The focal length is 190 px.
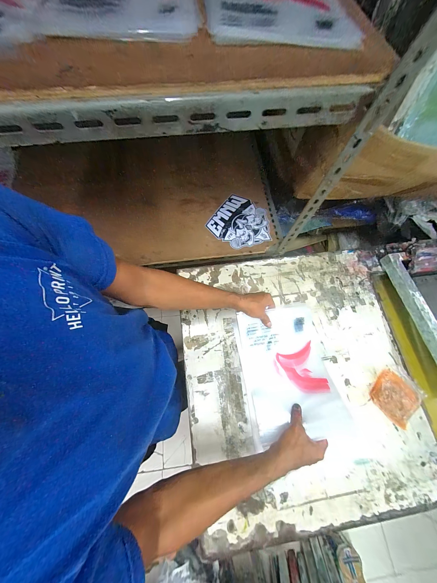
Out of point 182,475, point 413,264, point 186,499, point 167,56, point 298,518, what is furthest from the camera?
point 413,264

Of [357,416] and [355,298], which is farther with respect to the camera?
[355,298]

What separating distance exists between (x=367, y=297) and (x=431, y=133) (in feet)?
1.517

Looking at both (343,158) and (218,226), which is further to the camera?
(218,226)

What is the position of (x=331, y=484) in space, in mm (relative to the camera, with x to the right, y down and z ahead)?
(275, 472, 458)

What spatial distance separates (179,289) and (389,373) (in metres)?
0.623

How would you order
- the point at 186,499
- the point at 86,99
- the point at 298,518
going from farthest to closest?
1. the point at 298,518
2. the point at 186,499
3. the point at 86,99

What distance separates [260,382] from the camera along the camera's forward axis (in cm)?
49.8

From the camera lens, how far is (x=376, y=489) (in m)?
0.464

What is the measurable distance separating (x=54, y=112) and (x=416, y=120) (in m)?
0.779

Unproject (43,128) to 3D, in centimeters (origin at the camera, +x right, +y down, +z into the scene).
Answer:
(-22.2, -20.7, 23.9)

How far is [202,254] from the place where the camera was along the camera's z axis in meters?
0.603

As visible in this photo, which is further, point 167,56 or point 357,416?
point 357,416

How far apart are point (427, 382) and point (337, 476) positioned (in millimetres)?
412

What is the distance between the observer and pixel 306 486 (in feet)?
1.498

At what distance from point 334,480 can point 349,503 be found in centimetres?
5.4

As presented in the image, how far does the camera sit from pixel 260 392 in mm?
484

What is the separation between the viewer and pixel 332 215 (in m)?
0.847

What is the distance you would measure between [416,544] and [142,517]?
1.814 m

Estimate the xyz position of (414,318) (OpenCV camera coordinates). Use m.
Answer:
(0.573, 0.078, 0.549)

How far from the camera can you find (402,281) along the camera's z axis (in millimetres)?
584

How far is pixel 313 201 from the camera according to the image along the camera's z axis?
43.0 cm

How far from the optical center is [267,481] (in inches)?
12.97
